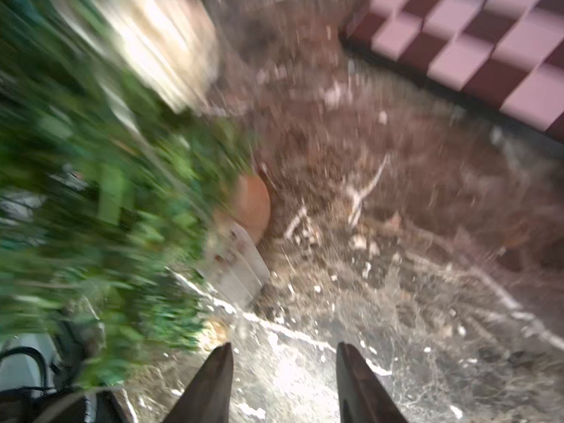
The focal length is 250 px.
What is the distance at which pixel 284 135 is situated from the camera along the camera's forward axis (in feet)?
1.005

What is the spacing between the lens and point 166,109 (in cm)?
10.2

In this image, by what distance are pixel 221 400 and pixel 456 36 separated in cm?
29.2

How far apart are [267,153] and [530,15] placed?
25.0 centimetres

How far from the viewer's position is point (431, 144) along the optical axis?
22.9 cm

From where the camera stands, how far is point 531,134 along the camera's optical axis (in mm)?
181

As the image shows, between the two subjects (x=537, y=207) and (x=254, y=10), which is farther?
(x=254, y=10)

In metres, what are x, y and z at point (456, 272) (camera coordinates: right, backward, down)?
(0.141, -0.199, 0.046)

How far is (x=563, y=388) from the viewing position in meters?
0.160

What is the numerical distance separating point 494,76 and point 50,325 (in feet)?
1.055

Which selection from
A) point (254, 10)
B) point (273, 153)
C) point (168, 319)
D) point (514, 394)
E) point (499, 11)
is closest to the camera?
point (168, 319)

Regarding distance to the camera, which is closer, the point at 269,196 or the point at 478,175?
the point at 478,175

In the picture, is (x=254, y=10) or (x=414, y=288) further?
(x=254, y=10)

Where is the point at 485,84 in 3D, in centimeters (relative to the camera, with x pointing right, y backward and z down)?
(15.9, -19.6, -9.2)

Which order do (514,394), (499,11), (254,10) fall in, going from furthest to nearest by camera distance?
(254,10) → (499,11) → (514,394)

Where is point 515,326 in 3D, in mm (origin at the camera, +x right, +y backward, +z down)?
(169, -177, 78)

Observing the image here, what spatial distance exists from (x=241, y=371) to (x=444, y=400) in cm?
18.7

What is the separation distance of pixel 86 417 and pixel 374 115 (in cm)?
52.7

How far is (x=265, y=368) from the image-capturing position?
0.820 ft

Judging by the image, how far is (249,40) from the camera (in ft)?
1.232

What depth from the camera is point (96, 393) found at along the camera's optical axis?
34.0cm

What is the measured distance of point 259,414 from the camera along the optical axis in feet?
0.793

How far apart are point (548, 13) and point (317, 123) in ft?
0.625
